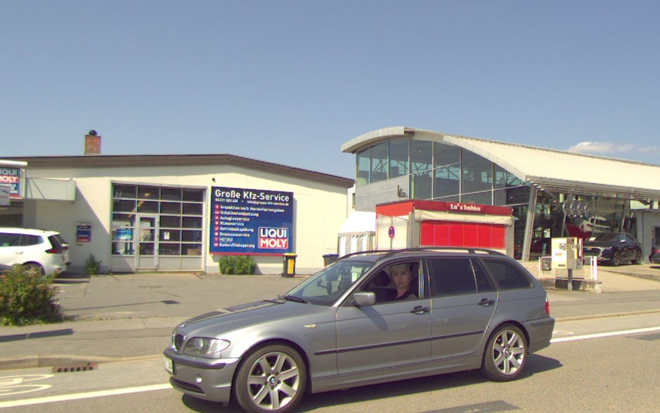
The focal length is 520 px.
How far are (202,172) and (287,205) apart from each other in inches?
169

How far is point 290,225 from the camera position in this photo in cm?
2609

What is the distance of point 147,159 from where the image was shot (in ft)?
77.2

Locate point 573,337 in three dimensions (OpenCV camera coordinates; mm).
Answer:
(4022, 2064, 8361)

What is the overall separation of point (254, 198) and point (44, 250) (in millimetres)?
9846

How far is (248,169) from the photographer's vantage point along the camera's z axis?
25456 mm

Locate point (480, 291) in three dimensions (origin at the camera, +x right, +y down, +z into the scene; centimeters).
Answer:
(166, 90, 563)

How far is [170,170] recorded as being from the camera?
24054mm

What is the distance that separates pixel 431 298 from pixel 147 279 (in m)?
16.8

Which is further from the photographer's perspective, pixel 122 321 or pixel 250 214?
pixel 250 214

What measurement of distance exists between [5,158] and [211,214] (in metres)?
8.24

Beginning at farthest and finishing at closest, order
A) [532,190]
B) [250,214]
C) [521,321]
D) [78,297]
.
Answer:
1. [532,190]
2. [250,214]
3. [78,297]
4. [521,321]

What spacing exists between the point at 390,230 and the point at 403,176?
22325mm

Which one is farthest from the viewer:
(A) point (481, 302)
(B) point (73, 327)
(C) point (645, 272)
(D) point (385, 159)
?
(D) point (385, 159)

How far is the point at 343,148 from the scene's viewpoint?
154 feet

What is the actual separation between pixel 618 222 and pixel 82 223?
95.0 feet

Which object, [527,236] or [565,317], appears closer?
[565,317]

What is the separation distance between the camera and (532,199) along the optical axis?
2740cm

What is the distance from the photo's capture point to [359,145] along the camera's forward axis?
45497 mm

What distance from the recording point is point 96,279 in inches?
765

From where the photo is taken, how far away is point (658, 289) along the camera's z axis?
17.1m

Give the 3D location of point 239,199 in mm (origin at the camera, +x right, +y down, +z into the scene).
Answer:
(-4225, -281, 25079)

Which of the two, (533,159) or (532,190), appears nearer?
(532,190)
